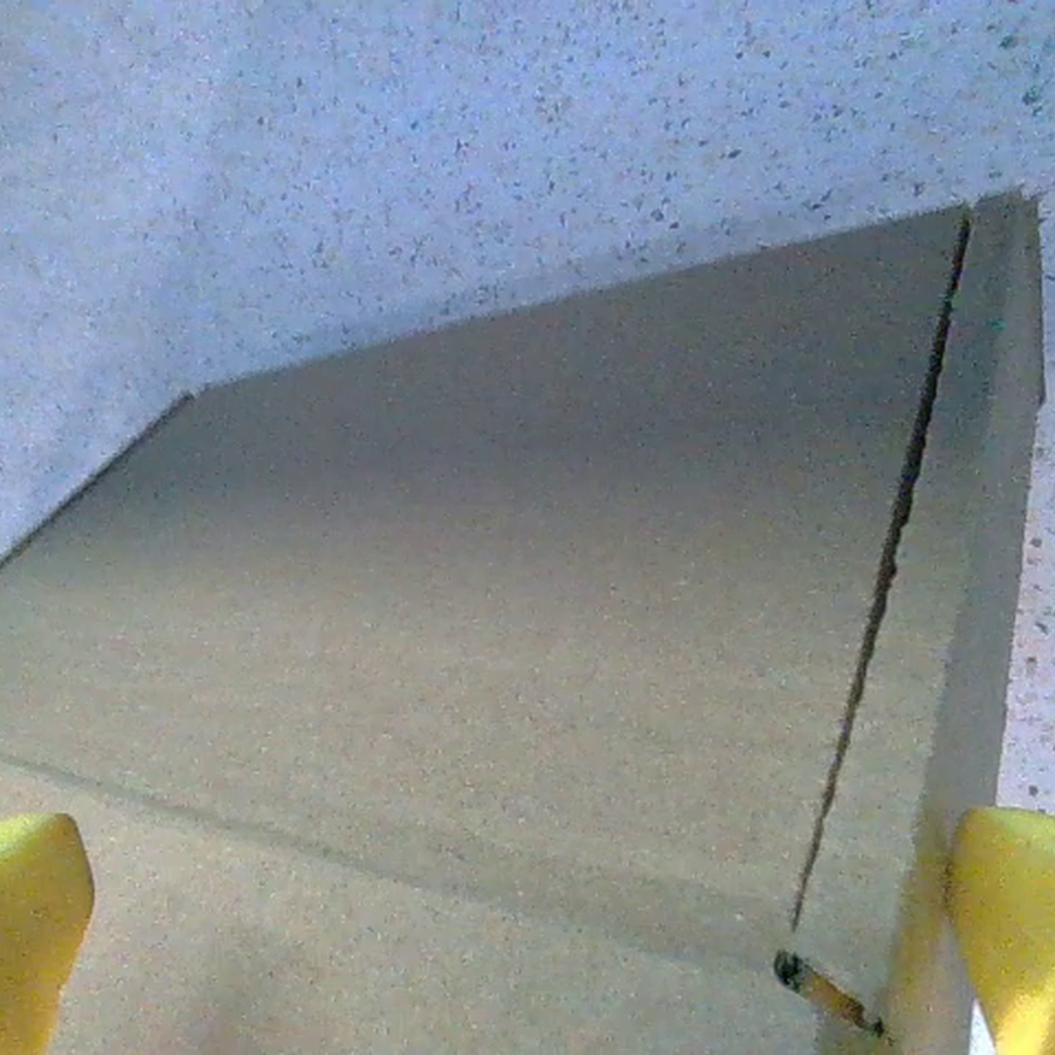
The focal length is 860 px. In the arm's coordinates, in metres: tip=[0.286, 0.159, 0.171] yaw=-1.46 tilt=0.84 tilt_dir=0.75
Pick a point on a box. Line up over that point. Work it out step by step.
Box: at (497, 638)
Where the gripper would land: (581, 835)
Offset right in the picture ≈ -0.028 m
Offset up in the picture ≈ 0.026 m
Picture right, in the arm's axes = (cos(yaw), sin(yaw)) = (cos(-1.46), sin(-1.46)) = (0.111, -0.994)
Picture up, in the arm's axes = (-sin(yaw), cos(yaw)) = (0.994, 0.111)
Move = offset right × picture right + offset up × picture up = -0.028 × (0.111, -0.994) + 0.026 × (0.994, 0.111) = (0.023, 0.031) m
Target = tip + move = (0.286, 0.159) + (0.023, 0.031) = (0.309, 0.190) m
Distance to move = √(0.023² + 0.031²) = 0.039 m
Lined up before moving (within 0.02 m)? 0.039 ≥ 0.02, so no
